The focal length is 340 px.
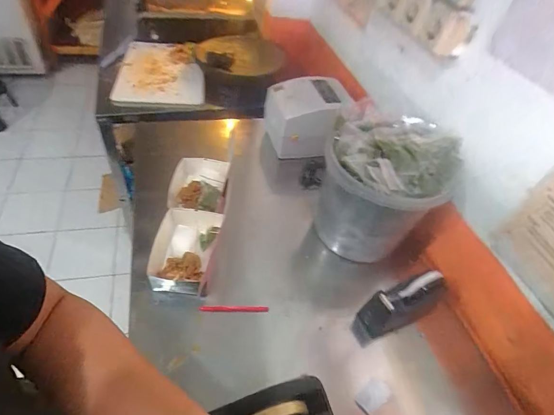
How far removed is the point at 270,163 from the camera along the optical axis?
102.8 centimetres

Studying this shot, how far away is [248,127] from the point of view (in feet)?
3.378

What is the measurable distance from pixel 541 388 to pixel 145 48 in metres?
1.463

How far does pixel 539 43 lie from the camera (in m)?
0.610

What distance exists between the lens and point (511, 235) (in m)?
0.620

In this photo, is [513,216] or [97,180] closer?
[513,216]

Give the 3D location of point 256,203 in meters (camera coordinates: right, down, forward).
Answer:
(-0.070, -0.013, 1.127)

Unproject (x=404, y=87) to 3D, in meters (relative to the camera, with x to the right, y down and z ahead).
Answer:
(0.303, -0.289, 0.848)

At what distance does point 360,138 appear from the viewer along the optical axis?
2.334 ft

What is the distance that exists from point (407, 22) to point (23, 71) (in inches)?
92.59

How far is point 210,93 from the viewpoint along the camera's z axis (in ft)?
3.927

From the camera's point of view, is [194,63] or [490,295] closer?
[490,295]

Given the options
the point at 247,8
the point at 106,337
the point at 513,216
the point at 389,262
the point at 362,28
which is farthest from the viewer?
the point at 247,8

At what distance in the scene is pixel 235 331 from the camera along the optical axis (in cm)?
65.5

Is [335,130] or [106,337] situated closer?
[106,337]

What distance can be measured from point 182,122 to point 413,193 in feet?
2.321

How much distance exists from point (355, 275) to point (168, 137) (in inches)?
26.24

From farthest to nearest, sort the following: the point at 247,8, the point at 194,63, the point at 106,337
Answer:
1. the point at 247,8
2. the point at 194,63
3. the point at 106,337

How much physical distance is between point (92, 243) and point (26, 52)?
1.420 meters

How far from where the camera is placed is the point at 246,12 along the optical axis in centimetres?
137.6

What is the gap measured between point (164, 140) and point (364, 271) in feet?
2.263

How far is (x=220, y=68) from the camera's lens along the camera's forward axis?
1.154 meters

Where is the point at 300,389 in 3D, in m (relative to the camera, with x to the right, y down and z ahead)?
(0.033, 0.273, 0.514)
